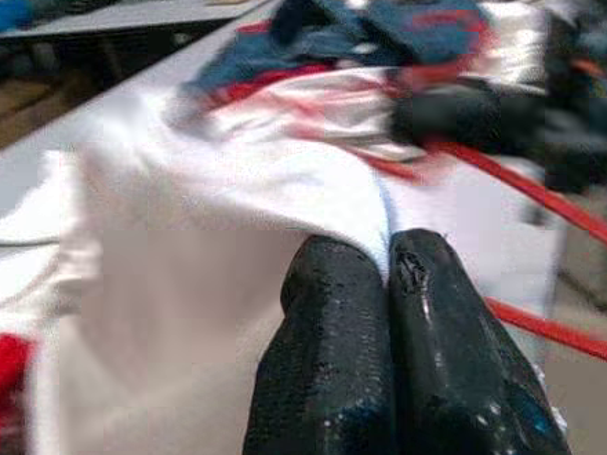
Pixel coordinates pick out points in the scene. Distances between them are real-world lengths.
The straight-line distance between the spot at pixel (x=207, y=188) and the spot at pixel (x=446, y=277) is 5.3 cm.
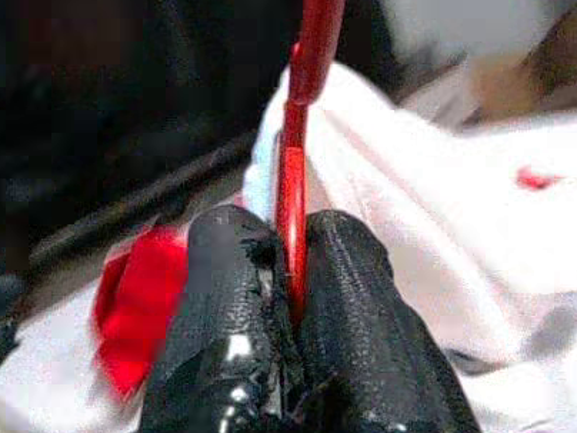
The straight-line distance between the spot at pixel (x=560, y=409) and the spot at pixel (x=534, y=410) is 1.2 cm.
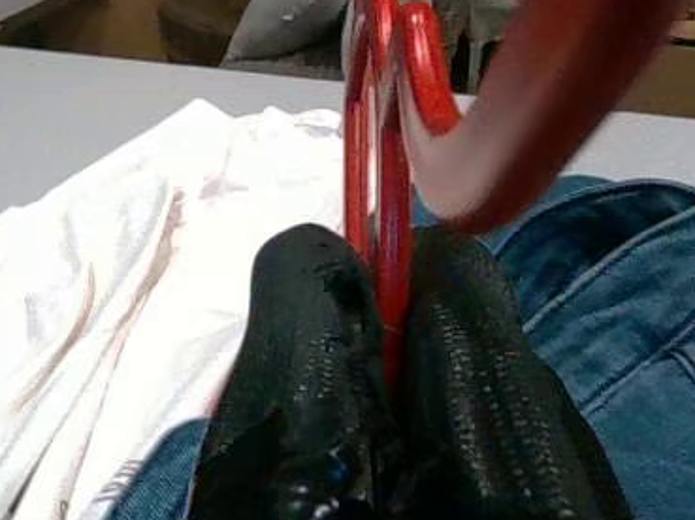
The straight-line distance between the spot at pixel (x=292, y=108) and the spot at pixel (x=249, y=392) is 54.8 cm.
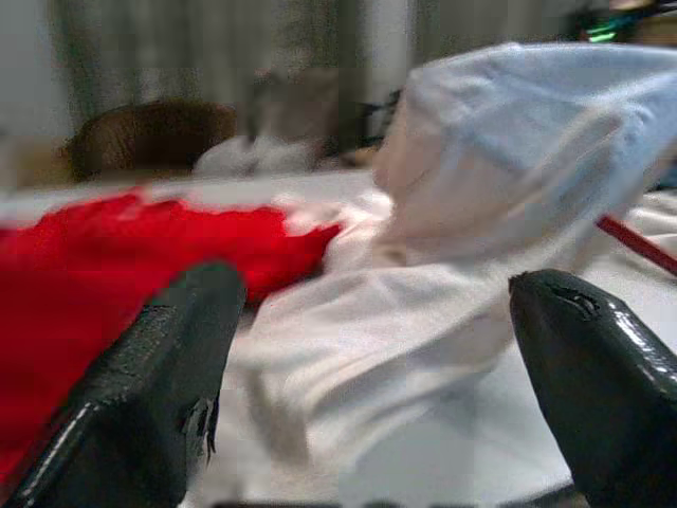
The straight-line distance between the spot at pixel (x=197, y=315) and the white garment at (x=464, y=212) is 20.8 cm.
